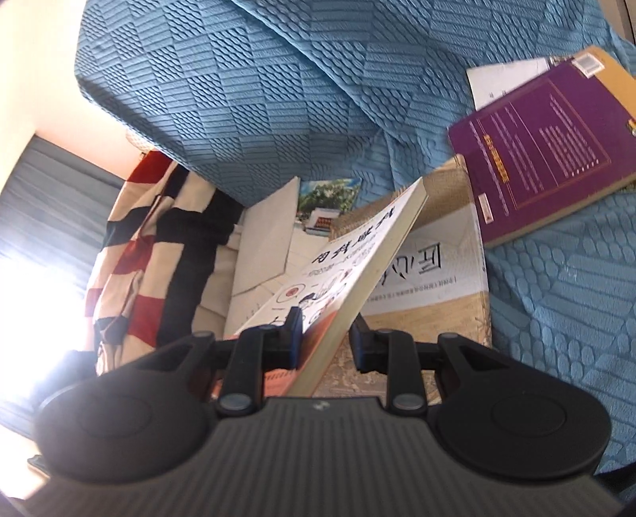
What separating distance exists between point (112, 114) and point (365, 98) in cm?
48.1

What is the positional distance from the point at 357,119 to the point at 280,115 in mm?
114

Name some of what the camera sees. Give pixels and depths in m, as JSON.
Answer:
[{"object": "blue sofa cover", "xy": [278, 100], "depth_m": 0.371}, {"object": "large tan book", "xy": [437, 278], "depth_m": 0.228}, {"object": "striped cloth bag", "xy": [159, 247], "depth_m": 0.534}, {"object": "purple book", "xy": [545, 151], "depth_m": 0.182}, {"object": "white sheet", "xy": [501, 80], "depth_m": 0.231}]

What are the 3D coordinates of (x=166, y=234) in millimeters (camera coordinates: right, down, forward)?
(-320, -28, 542)

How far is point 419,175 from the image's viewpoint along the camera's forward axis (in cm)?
30.8

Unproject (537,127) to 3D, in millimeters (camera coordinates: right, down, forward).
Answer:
(188, -106, 192)

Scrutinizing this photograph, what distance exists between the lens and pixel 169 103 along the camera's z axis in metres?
0.40

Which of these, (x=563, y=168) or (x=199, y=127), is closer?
(x=563, y=168)

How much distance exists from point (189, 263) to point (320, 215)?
0.28m

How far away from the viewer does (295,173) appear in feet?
1.66

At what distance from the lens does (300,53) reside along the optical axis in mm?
296

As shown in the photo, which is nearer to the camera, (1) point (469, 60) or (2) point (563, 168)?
(2) point (563, 168)

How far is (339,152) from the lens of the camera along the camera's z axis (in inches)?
17.29

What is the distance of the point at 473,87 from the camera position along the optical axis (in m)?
0.26

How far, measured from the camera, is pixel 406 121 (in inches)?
12.74

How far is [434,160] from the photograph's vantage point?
0.29 metres

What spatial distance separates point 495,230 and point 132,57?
1.747ft
